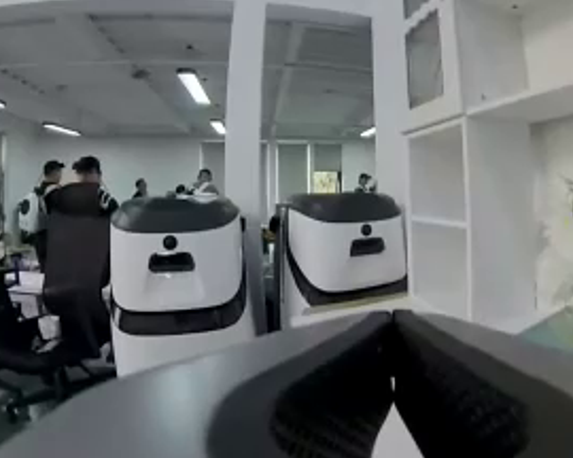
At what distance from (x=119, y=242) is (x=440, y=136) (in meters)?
1.163

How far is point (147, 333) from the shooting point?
1.266 m

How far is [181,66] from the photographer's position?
306.8cm

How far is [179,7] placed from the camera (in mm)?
1840

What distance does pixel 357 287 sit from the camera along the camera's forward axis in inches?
53.75

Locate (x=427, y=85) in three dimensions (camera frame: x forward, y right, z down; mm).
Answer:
(701, 349, -362)

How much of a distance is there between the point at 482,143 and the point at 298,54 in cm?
253.5

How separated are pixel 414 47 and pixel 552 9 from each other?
1.264 ft

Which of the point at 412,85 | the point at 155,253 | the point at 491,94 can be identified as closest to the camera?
the point at 491,94

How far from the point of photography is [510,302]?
66.9 cm

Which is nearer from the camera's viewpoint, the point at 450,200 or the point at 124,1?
the point at 450,200

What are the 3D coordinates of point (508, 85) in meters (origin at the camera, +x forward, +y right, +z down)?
(0.591, 0.524, -0.336)

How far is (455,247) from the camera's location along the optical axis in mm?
869

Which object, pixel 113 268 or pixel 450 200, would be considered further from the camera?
pixel 113 268

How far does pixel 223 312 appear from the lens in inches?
51.93

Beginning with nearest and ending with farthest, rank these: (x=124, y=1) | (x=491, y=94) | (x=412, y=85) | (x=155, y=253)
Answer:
(x=491, y=94) < (x=412, y=85) < (x=155, y=253) < (x=124, y=1)

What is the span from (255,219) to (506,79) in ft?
5.044

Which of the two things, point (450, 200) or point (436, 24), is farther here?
point (450, 200)

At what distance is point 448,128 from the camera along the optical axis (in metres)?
0.670

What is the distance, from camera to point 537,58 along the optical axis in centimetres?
55.2

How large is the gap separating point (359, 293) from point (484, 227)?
0.801m

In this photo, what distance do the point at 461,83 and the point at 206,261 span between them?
3.516 ft

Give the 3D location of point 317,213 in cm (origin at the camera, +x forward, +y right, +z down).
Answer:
(137.1, 12.8, -6.6)
